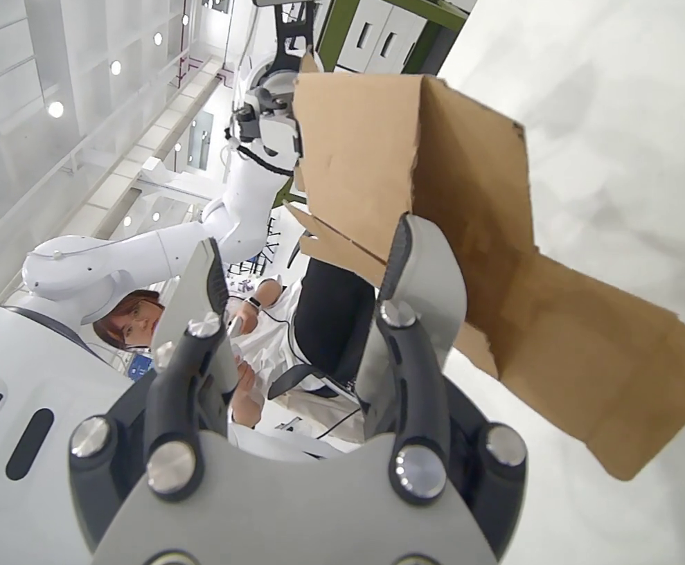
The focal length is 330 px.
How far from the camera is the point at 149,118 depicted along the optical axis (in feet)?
17.20

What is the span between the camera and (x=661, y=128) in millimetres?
188

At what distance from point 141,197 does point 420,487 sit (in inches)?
237.34

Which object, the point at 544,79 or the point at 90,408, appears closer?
the point at 544,79

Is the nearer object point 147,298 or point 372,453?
point 372,453

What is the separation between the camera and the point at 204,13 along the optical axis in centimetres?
505.9

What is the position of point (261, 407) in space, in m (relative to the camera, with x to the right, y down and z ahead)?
(-0.240, 0.361, 0.990)

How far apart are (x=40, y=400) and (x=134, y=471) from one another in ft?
1.30

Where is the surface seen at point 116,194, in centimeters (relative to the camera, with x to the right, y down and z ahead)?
(-345.4, -132.6, 455.4)

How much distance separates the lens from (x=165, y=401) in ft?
0.23

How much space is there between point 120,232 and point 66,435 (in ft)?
18.00

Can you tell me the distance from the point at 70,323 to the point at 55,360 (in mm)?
104

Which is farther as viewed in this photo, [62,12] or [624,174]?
[62,12]

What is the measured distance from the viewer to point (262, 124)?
20.7 cm

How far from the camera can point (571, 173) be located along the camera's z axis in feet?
0.81

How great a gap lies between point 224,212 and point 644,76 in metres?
0.50

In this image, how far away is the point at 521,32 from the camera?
31.0 centimetres

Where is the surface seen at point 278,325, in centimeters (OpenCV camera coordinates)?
(-20.0, 12.5, 101.4)

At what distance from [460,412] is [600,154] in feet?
0.79

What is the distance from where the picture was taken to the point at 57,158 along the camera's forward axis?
153.37 inches

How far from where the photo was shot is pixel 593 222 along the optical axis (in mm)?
227

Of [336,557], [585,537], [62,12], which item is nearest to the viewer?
[336,557]

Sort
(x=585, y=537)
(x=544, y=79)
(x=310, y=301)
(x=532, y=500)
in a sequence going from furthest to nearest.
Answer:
(x=310, y=301)
(x=544, y=79)
(x=532, y=500)
(x=585, y=537)
